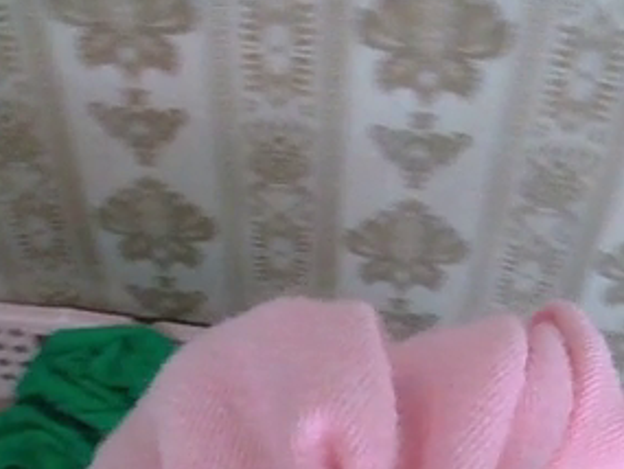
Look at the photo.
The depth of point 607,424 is 8.8 cm.
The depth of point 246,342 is 9.1 cm.
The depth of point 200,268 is 50.8 cm.
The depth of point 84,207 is 48.3 cm.
